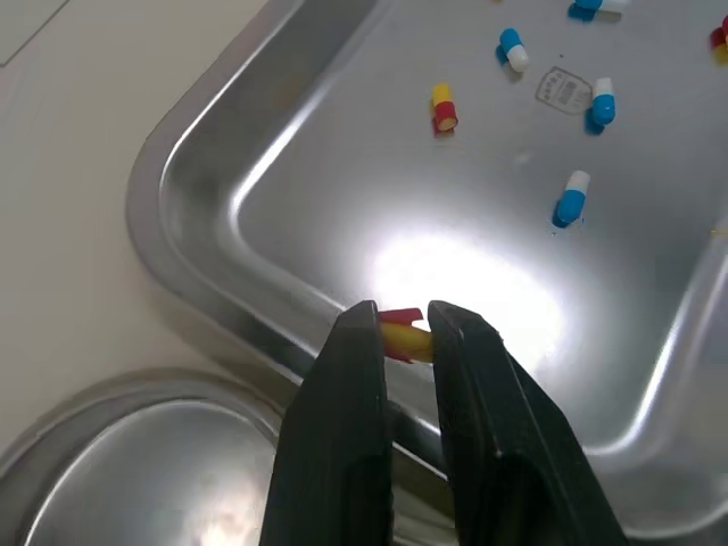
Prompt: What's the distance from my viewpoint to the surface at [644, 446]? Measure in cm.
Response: 13.3

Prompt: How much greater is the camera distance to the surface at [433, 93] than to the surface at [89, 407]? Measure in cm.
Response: 4.5

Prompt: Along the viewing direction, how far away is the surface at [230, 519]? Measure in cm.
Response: 13.3

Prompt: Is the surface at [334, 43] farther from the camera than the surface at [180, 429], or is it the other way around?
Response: surface at [334, 43]

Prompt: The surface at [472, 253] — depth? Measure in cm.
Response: 16.4

